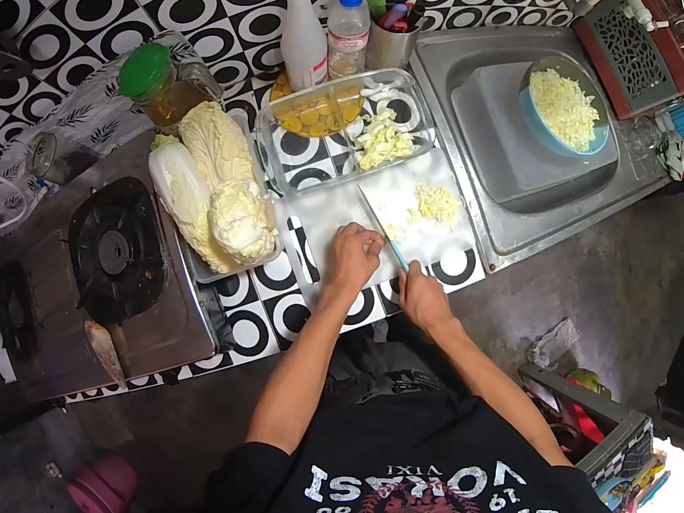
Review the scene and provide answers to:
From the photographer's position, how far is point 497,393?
35.3 centimetres

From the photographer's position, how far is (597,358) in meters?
1.369

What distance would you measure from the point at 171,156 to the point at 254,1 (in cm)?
25.4

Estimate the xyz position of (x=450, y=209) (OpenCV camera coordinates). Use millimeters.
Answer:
(190, -83, 542)

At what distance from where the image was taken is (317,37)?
0.389 meters

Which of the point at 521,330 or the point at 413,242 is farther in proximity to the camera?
the point at 521,330

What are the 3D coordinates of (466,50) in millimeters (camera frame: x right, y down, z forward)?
(251, -436, 540)

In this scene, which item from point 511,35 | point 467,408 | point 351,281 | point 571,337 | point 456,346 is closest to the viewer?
point 467,408

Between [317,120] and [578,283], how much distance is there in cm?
158.4

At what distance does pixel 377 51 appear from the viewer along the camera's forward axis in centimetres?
46.2

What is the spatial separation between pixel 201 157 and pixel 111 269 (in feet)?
0.829

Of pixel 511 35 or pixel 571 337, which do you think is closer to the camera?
pixel 511 35

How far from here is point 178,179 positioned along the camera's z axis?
384mm

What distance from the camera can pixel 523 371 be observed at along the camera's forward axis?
1314mm

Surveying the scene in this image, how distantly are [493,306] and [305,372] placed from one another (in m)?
1.238

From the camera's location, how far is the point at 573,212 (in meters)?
0.551

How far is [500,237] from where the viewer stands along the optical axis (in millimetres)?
556

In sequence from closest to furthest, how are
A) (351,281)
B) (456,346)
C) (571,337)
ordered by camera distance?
(456,346) < (351,281) < (571,337)

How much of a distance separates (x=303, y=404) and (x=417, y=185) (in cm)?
40.5

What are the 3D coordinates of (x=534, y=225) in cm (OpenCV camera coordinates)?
(38.0, -6.0, 55.5)

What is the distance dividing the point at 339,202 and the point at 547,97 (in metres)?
0.445

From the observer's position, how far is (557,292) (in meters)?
1.365

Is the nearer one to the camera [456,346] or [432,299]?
[456,346]
